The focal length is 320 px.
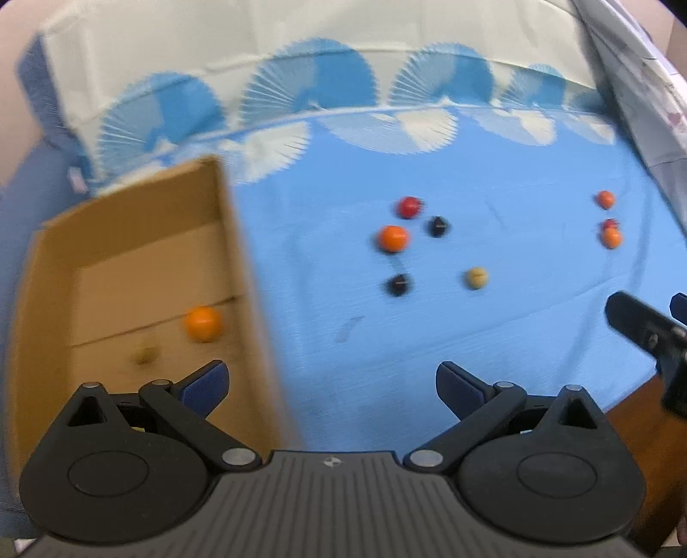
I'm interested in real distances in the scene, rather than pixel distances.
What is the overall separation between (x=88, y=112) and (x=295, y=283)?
0.522 meters

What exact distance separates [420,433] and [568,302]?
0.904ft

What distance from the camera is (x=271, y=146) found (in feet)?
1.736

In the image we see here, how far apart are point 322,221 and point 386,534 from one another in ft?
1.388

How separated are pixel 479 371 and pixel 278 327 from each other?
0.235 meters

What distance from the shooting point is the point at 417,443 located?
28.5cm

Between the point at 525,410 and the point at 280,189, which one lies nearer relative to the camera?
the point at 525,410

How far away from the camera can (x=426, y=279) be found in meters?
0.387

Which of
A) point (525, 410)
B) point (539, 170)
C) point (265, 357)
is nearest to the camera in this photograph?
point (525, 410)

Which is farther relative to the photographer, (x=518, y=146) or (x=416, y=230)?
(x=518, y=146)

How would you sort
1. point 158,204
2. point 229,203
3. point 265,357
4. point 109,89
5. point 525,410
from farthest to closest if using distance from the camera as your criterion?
1. point 109,89
2. point 158,204
3. point 229,203
4. point 265,357
5. point 525,410

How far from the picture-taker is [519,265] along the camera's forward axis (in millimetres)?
392

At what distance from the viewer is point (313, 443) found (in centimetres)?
29.4

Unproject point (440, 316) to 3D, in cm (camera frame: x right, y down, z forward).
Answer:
(12.3, 3.4, 36.0)

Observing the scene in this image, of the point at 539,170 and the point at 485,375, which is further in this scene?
the point at 539,170

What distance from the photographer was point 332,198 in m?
0.462

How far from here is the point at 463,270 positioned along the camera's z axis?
1.282 ft

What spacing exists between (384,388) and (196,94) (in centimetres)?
56.4

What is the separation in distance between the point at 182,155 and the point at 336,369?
19.28 inches

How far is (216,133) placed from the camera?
53.0 centimetres

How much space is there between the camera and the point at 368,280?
1.279ft

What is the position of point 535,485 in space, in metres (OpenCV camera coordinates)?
(0.039, 0.039, 0.044)

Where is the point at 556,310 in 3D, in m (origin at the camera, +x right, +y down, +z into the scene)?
(0.294, 0.032, 0.351)
